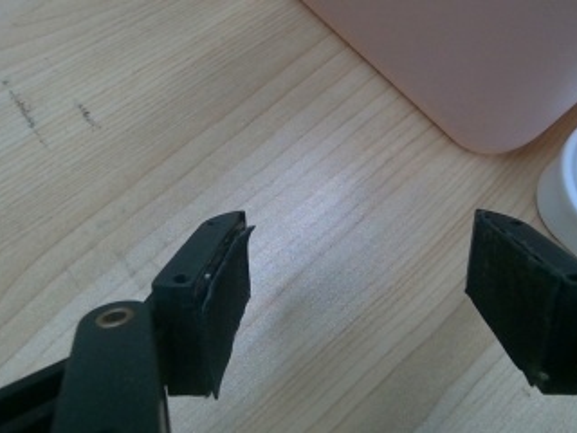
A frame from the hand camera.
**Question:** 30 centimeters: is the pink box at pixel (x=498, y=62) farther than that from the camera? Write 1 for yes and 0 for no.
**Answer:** 0

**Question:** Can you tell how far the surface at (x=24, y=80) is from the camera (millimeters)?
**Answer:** Approximately 185 millimeters.

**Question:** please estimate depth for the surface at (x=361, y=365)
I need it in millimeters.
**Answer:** Around 140 millimeters.

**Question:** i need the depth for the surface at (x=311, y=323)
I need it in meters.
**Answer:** Roughly 0.146 meters.

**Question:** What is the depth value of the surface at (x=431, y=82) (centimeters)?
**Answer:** Somewhere near 14.9 centimeters.

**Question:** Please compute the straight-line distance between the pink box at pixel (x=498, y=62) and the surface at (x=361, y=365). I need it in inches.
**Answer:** roughly 4.4 inches

